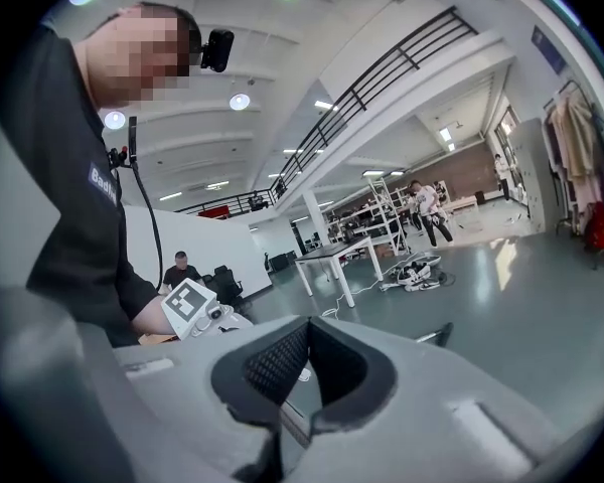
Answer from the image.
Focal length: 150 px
Could you work out the distance between the surface at <409, 274> and the surface at <187, 285> in metres?
2.06 m.
Do you think the surface at <187, 285> or the surface at <241, 117> is closer to the camera?
The surface at <187, 285>.
Let me know the depth of the surface at <256, 159>. In metres, please.
6.09 m.
